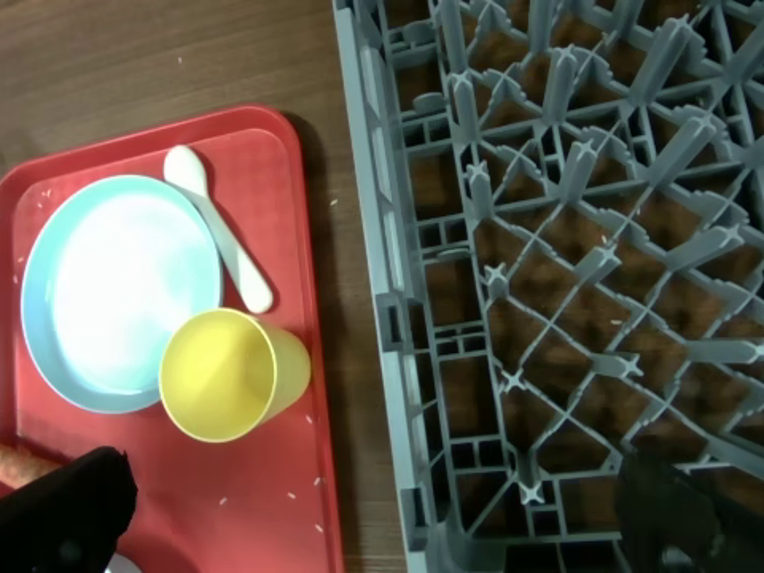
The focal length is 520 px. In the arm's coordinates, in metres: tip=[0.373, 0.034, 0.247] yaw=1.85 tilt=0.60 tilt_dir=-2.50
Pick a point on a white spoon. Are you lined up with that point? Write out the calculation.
White spoon: pixel (182, 166)
Spot straight below the gripper: (461, 387)
Gap right in the picture: about -0.213 m
Gap up in the picture: about 0.165 m
Picture right, in the arm's axes = (cos(yaw), sin(yaw)) = (cos(1.85), sin(1.85)) = (-0.276, 0.961)
Picture up, in the arm's axes = (-sin(yaw), cos(yaw)) = (-0.961, -0.276)
Move = gap right * picture right + gap up * picture up = -0.213 * (-0.276, 0.961) + 0.165 * (-0.961, -0.276) = (-0.100, -0.250) m
New position = tip + move = (0.373, 0.034) + (-0.100, -0.250) = (0.273, -0.216) m
Length of the move = sqrt((-0.100)^2 + (-0.250)^2) = 0.269 m
Lined up (within 0.02 m)? 0.269 >= 0.02, so no
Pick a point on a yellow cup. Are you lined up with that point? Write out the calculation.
Yellow cup: pixel (236, 366)
Spot straight below the gripper: (461, 387)
Gap right in the picture: about -0.155 m
Gap up in the picture: about 0.011 m
Picture right, in the arm's axes = (cos(yaw), sin(yaw)) = (cos(1.85), sin(1.85)) = (-0.276, 0.961)
Picture up, in the arm's axes = (-sin(yaw), cos(yaw)) = (-0.961, -0.276)
Move = gap right * picture right + gap up * picture up = -0.155 * (-0.276, 0.961) + 0.011 * (-0.961, -0.276) = (0.032, -0.152) m
New position = tip + move = (0.373, 0.034) + (0.032, -0.152) = (0.405, -0.118) m
Length of the move = sqrt(0.032^2 + (-0.152)^2) = 0.155 m
Lined up (within 0.02 m)? 0.155 >= 0.02, so no
